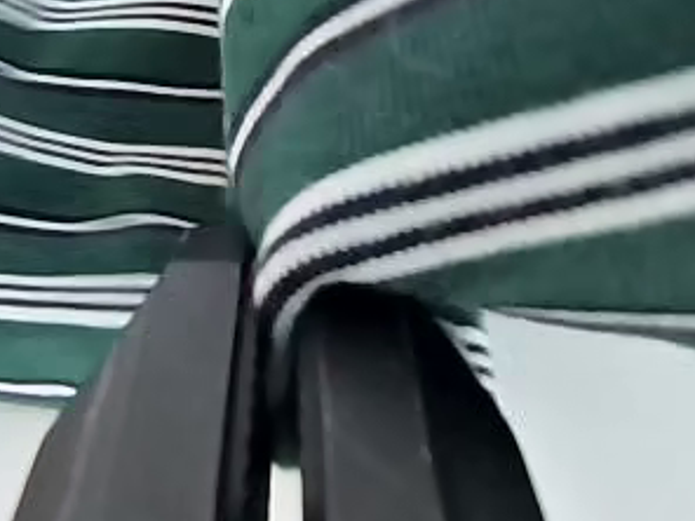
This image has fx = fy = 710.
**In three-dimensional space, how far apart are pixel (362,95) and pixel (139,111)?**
The distance is about 7.9 cm.

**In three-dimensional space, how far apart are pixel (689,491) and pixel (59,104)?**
The distance is about 13.4 cm.

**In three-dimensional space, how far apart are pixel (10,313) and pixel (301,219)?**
The distance is about 7.9 cm.

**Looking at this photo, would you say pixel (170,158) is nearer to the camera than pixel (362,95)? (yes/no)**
No

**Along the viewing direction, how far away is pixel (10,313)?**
12.4 cm or so.

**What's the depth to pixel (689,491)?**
Roughly 12.9 cm.

